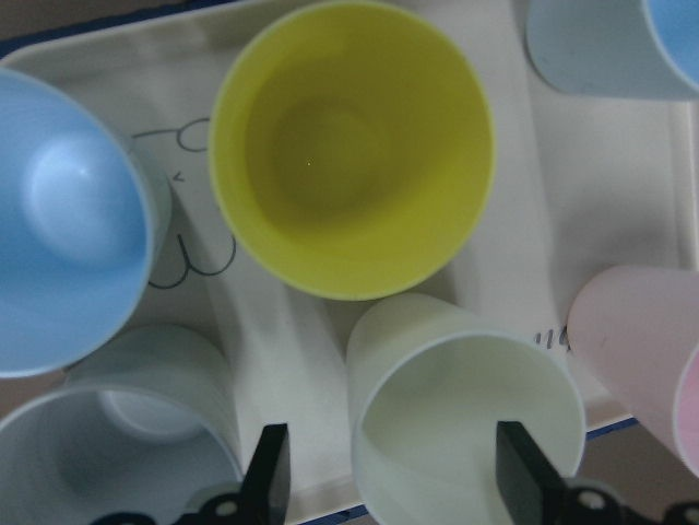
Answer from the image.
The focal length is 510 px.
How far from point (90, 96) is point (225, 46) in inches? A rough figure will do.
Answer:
It comes to 2 inches.
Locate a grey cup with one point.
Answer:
(120, 427)
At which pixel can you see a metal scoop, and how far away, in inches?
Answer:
The camera can't see the metal scoop from here.
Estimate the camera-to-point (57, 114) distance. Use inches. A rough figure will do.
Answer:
Its depth is about 7 inches.
